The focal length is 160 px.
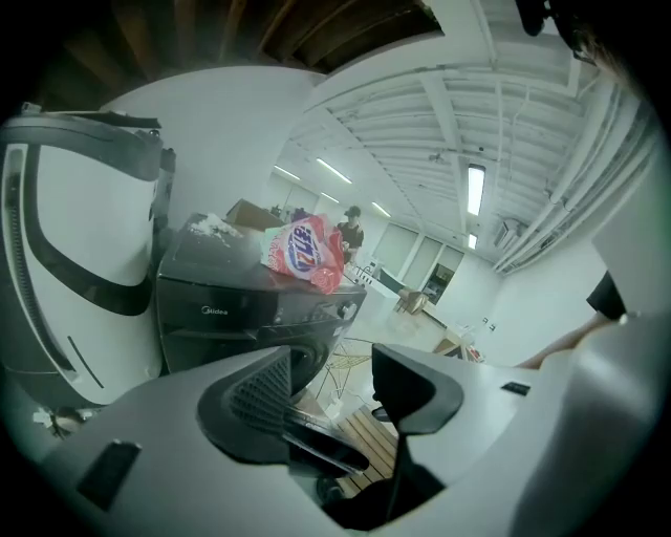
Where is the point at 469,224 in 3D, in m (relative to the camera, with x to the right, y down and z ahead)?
(3.227, -1.049, 2.974)

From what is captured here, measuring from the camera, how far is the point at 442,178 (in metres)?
2.16

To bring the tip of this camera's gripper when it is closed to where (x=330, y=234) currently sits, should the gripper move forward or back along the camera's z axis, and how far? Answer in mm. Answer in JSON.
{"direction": "forward", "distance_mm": 268}

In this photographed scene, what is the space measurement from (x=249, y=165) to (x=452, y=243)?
6.06 m

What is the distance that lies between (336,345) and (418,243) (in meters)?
5.48

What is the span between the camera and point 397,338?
2782mm

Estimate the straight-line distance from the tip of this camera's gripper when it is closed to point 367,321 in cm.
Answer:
311.4

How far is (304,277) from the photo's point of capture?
40.9cm

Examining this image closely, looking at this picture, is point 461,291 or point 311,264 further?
point 461,291

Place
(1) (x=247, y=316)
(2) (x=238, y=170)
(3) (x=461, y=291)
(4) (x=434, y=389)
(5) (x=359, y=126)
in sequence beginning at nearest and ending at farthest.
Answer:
1. (4) (x=434, y=389)
2. (1) (x=247, y=316)
3. (2) (x=238, y=170)
4. (5) (x=359, y=126)
5. (3) (x=461, y=291)

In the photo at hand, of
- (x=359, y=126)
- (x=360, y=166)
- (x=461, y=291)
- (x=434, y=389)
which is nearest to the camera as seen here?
(x=434, y=389)

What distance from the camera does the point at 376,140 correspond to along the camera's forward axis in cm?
212.8

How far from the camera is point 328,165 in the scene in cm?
350.8

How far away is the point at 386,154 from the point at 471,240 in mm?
2945

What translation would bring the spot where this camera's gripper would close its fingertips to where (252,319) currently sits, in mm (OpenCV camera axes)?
(-174, 50, 189)

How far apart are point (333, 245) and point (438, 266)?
19.221ft

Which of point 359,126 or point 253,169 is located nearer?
point 253,169

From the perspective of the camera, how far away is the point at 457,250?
4554 mm

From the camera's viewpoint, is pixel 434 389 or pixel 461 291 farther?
pixel 461 291

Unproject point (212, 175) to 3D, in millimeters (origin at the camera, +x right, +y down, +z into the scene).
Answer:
(-1016, -796, 1033)

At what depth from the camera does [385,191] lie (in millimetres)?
4013

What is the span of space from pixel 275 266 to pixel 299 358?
1.084 feet

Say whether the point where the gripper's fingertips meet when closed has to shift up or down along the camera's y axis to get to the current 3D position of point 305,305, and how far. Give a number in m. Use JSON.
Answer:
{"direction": "down", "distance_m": 0.036}

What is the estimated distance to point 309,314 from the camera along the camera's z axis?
1.311 feet

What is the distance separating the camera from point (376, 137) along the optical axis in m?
2.07

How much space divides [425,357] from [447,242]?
6.19 meters

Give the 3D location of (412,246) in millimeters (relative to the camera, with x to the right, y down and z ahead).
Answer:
(2807, -784, 5155)
